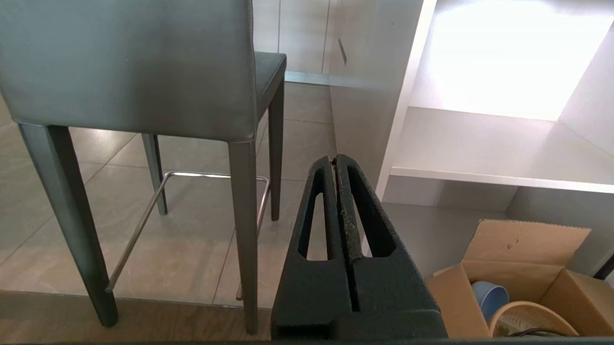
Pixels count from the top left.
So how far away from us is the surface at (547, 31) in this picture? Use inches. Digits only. 30.6
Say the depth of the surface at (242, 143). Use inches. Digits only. 19.9
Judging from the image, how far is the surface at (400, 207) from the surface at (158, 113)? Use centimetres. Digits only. 82.5
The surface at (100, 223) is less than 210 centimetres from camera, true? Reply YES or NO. YES
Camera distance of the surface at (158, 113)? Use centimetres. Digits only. 47.2
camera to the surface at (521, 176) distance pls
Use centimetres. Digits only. 60.9
